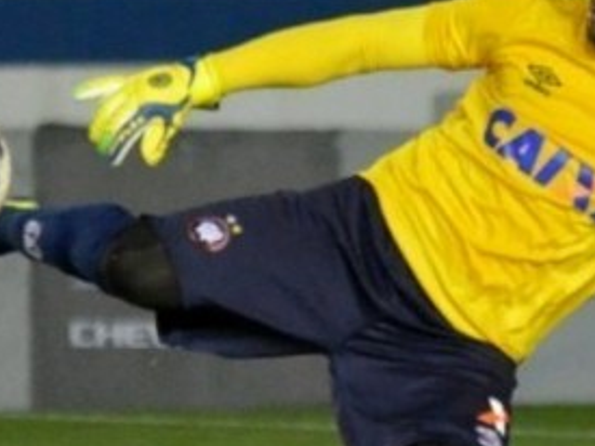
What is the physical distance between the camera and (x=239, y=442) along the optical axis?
36.2 m

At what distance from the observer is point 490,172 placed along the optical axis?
17.5 metres

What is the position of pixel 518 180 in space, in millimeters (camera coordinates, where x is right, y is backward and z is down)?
(459, -17402, -88)

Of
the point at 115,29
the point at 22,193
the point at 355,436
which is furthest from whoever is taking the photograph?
the point at 115,29

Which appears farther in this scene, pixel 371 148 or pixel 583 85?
pixel 371 148

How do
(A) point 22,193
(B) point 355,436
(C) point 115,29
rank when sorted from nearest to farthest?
1. (B) point 355,436
2. (A) point 22,193
3. (C) point 115,29

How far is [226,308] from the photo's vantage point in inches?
684

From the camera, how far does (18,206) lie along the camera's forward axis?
708 inches

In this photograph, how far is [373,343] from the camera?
57.1 feet

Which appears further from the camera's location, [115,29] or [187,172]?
[115,29]

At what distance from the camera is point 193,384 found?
39.2 meters

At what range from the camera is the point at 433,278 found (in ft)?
57.2

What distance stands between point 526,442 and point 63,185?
3.44 meters

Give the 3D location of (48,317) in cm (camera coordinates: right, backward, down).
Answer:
(-115, -3881, 44)

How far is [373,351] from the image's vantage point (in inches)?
684

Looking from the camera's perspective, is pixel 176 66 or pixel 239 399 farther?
pixel 239 399

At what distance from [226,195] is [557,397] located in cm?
188

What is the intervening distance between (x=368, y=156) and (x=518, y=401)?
1.37m

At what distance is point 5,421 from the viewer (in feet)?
125

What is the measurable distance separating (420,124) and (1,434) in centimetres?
979

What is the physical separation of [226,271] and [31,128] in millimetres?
21657

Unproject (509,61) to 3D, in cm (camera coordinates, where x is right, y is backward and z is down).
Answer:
(45, -1765, -34)

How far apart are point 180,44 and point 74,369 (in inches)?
396
